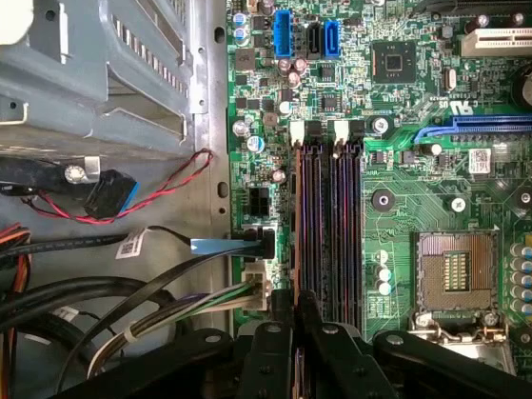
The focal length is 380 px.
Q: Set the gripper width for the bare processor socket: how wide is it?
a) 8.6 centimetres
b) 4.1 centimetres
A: b)
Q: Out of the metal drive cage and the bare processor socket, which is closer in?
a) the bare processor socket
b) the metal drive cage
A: b)
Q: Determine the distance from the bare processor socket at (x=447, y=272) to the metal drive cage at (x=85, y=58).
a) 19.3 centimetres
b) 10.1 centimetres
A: a)
